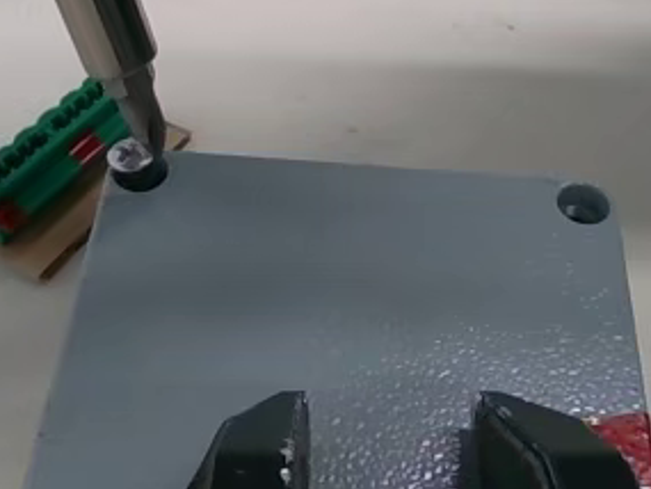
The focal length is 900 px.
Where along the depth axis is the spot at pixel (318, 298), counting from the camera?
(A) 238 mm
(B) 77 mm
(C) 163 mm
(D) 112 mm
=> D
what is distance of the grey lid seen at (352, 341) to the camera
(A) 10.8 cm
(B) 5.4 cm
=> A
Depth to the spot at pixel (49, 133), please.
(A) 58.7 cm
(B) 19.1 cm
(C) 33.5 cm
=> B
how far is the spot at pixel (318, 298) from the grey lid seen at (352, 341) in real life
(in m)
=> 0.008 m
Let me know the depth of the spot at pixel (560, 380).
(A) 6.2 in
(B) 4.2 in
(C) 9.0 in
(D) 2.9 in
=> B
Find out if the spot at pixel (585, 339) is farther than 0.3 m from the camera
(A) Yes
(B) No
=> B
